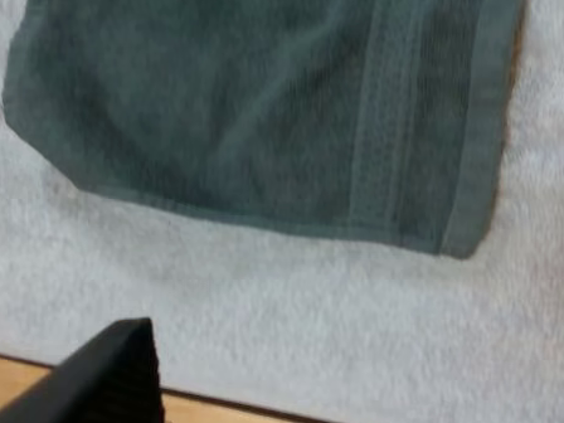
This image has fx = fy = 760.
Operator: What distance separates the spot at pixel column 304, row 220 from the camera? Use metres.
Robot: about 0.439m
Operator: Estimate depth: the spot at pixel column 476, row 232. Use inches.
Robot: about 15.8in
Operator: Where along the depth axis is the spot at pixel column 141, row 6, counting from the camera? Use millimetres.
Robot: about 480mm
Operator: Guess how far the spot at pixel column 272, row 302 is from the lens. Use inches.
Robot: about 17.8in
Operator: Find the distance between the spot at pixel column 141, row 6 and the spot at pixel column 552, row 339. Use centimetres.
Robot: about 31.0cm
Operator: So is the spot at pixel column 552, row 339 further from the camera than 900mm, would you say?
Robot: no
